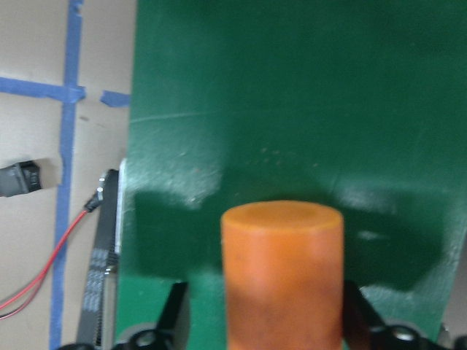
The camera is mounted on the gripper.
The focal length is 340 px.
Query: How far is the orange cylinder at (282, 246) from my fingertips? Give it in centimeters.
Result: 5.5 cm
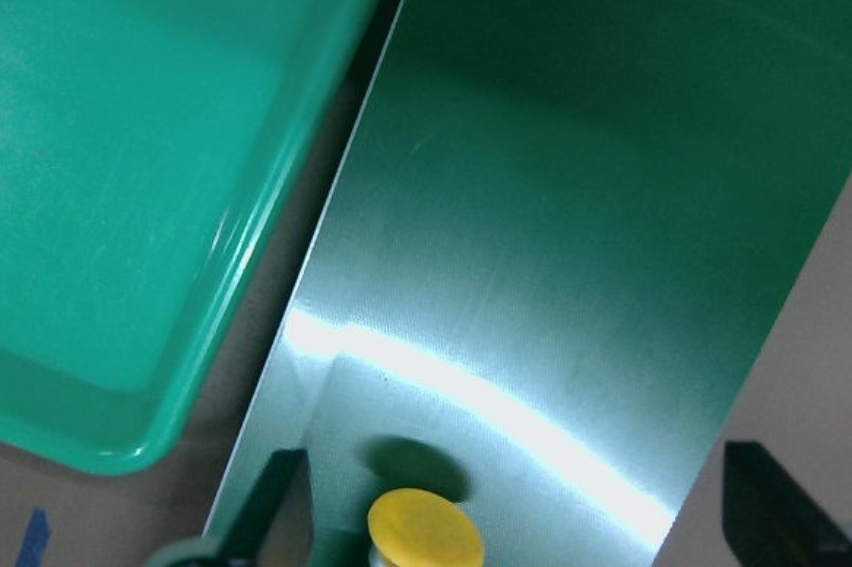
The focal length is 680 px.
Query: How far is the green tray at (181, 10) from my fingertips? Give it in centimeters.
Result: 19.4 cm
